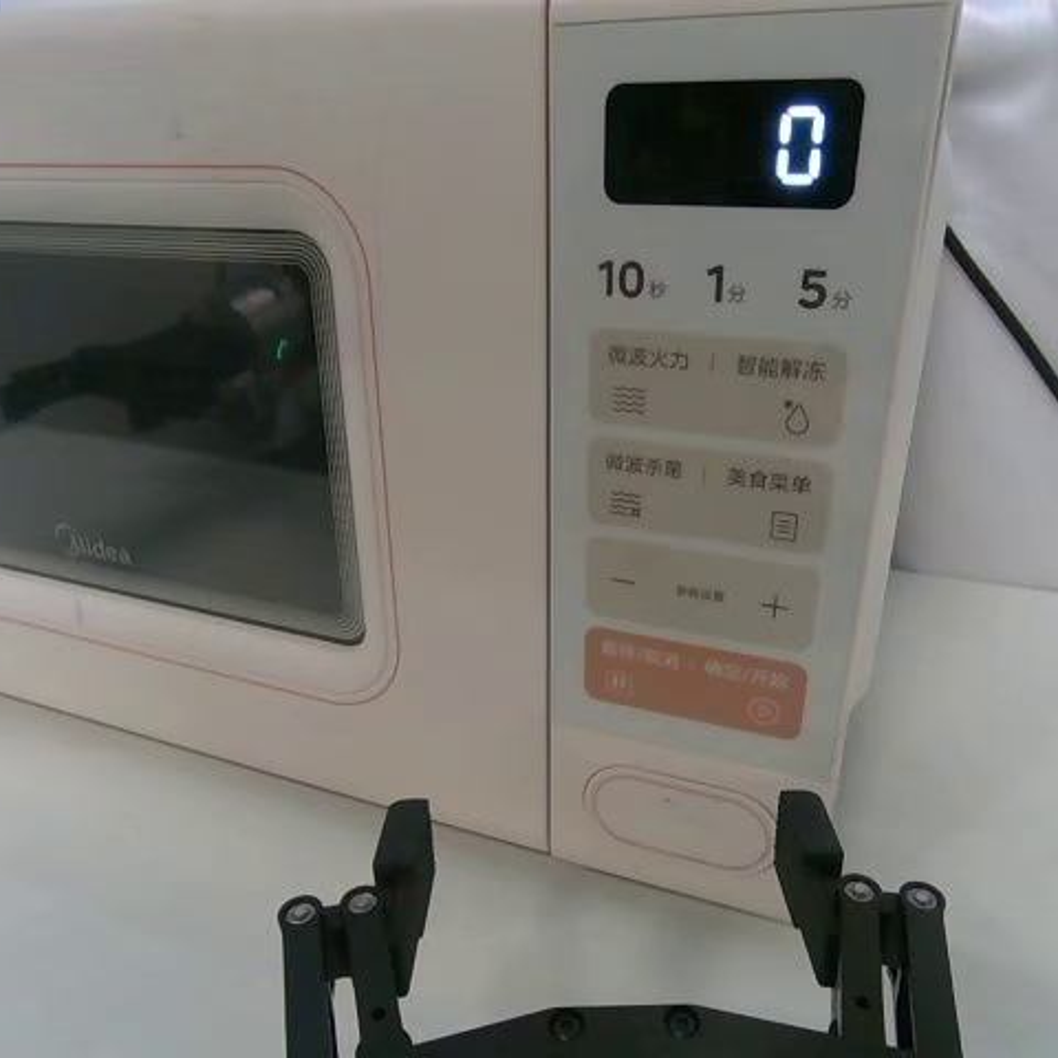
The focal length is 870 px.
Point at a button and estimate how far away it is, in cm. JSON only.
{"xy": [686, 814], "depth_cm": 25.1}
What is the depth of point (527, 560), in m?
0.237
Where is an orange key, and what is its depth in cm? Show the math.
Pixel: (697, 682)
Edge pixels: (584, 662), (803, 702)
Span in the image = √((803 − 584)² + (702 − 662)²) = 223 px
True span ≈ 5.9 cm
Depth = focal length × true span / span in the image = 870 × 5.9 / 223 = 23.0 cm
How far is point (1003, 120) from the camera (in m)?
0.411
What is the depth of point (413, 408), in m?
0.234
